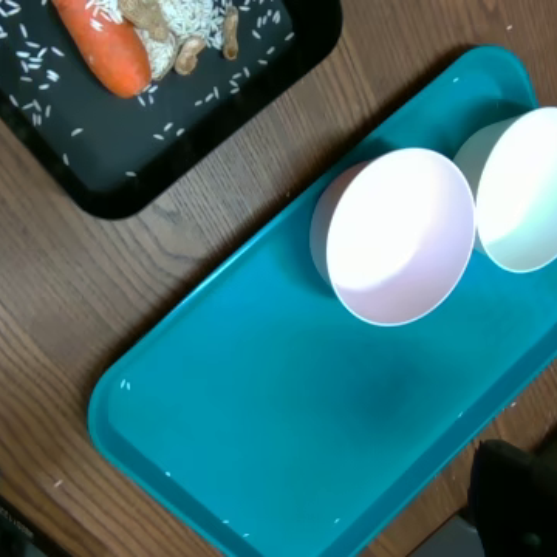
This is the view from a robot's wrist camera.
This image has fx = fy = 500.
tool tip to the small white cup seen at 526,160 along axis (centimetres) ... 31.8
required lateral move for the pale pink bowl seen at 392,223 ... right
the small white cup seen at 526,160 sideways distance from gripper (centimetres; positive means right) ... 22.8
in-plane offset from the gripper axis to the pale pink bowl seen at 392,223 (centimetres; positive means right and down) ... [11.7, 5.3]
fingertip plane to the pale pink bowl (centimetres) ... 27.8
